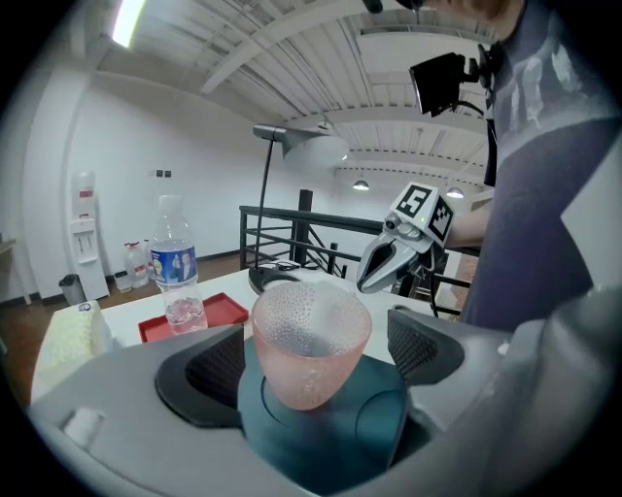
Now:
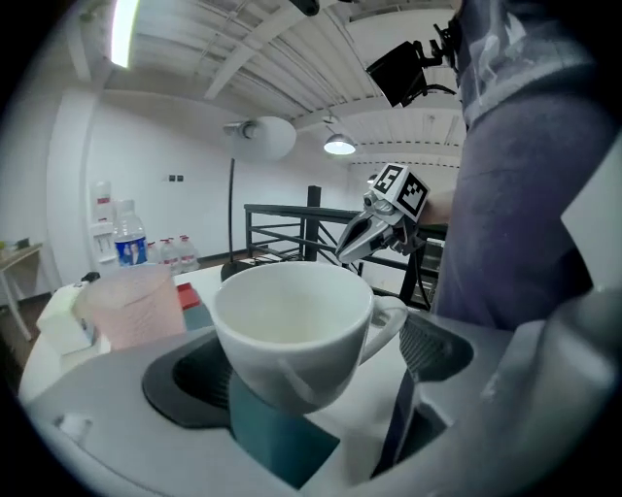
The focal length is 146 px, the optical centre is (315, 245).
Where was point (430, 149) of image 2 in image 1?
[414, 158]
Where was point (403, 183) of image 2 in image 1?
[434, 208]
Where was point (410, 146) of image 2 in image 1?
[396, 155]
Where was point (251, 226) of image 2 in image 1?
[246, 228]
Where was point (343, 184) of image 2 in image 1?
[329, 188]
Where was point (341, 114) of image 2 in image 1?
[335, 120]
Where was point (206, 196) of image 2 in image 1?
[194, 194]
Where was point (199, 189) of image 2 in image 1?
[188, 187]
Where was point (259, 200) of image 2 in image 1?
[248, 201]
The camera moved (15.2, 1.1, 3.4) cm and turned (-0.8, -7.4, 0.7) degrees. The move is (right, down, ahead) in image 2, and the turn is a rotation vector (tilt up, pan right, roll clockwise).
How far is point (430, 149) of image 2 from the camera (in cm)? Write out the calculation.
Match in image 1: (414, 158)
Lens distortion: too large to triangulate
Depth by eye ≈ 263.7 cm
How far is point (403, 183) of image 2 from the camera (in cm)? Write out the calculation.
Match in image 1: (434, 208)
Lens distortion: too large to triangulate
Depth by eye ≈ 18.9 cm
